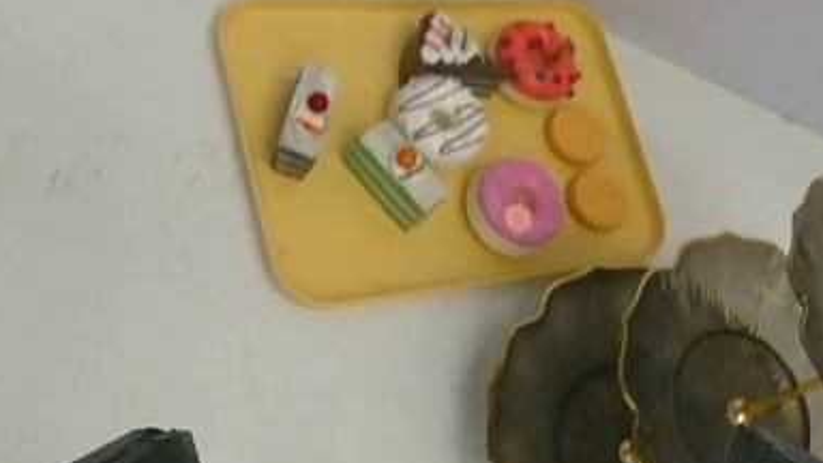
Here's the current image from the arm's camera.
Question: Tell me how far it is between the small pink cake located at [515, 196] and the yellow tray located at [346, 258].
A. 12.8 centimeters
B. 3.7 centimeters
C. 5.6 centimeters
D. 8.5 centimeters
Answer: A.

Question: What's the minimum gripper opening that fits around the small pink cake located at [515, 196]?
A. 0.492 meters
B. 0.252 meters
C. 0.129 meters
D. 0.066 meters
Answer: D.

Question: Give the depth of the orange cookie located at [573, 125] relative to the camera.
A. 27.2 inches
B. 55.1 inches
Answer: A.

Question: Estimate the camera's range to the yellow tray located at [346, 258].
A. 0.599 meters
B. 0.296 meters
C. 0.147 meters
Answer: A.

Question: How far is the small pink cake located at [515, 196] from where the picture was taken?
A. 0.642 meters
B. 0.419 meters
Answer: A.

